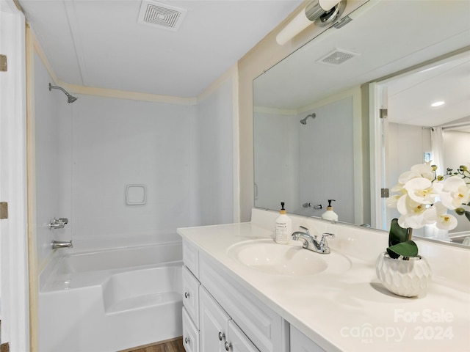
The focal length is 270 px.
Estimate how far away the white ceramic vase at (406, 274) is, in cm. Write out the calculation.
Endpoints: (376, 274), (431, 274)
Real size ≈ 14.4 cm
Size in pixels = 431 − 376 = 55 px
Distance from the camera = focal length × real size / size in pixels = 270 × 14.4 / 55 = 70.7 cm
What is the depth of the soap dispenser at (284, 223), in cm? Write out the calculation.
Endpoints: (283, 202), (282, 244)
Real size ≈ 21.1 cm
Size in pixels = √((283 − 282)² + (244 − 202)²) = 42 px
Distance from the camera = focal length × real size / size in pixels = 270 × 21.1 / 42 = 135.6 cm
